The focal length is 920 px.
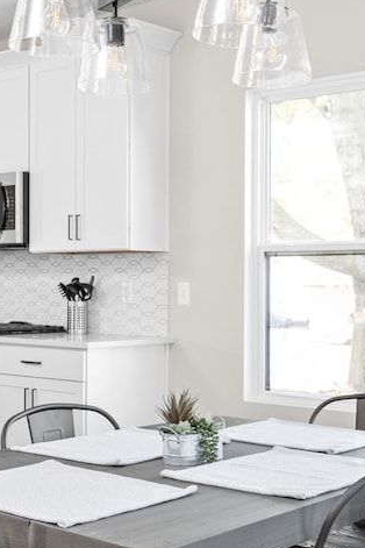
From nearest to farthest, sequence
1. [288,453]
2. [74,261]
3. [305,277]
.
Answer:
[288,453]
[305,277]
[74,261]

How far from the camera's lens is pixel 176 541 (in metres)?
1.58

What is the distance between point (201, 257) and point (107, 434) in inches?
86.9

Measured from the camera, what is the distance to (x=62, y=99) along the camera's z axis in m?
4.99

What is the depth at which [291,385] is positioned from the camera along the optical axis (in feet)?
14.7

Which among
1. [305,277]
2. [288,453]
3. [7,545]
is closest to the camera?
[7,545]

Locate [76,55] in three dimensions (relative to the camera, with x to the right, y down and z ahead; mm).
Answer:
(-250, -513, 2155)

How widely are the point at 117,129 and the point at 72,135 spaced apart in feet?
1.10

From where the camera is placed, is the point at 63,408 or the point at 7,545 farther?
the point at 63,408

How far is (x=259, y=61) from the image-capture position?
7.00 feet

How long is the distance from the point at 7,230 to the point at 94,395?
1.26m

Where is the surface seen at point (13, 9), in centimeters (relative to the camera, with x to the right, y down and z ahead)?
(-94, -146, 509)

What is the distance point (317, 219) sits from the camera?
4.41m

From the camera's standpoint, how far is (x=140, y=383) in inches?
187

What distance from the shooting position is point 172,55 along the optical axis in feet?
16.0

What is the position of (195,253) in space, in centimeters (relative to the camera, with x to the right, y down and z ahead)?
(7, -11, 478)

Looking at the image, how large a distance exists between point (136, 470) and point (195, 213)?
106 inches

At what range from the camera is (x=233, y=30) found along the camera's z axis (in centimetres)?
204

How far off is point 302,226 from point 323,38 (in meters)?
0.88

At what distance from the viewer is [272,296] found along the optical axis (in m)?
4.58

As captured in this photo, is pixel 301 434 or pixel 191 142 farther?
pixel 191 142

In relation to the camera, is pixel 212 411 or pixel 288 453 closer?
pixel 288 453

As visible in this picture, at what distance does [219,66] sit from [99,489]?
10.3ft
